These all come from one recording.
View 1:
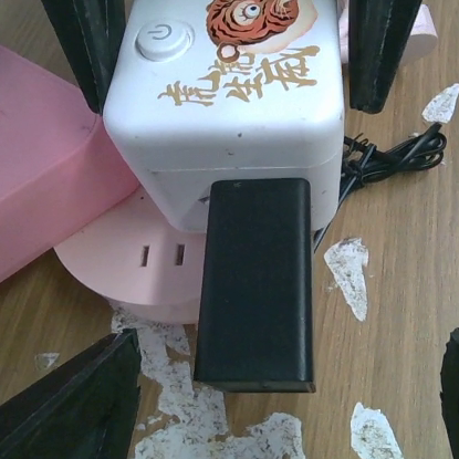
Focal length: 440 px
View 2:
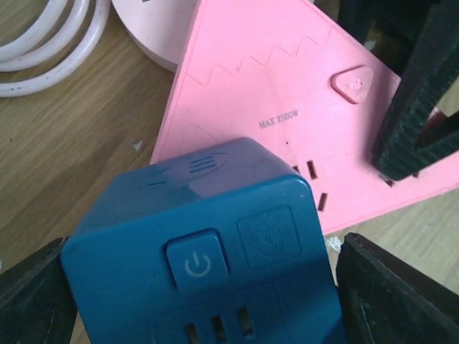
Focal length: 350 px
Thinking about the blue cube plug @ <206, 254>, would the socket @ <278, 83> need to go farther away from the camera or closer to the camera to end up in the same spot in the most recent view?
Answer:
Closer
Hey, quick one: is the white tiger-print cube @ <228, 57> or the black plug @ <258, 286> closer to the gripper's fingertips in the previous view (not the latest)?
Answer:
The black plug
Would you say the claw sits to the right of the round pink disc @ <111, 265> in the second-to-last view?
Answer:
Yes
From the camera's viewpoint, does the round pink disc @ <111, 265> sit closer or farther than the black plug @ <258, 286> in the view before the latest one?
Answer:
Farther
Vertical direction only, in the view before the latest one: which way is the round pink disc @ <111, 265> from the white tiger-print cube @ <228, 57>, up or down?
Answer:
Down
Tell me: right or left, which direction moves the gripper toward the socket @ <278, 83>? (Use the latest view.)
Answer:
Right
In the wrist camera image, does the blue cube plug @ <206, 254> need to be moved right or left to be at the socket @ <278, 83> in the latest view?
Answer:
Right
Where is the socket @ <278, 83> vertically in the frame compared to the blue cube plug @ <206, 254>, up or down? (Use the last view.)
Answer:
Up
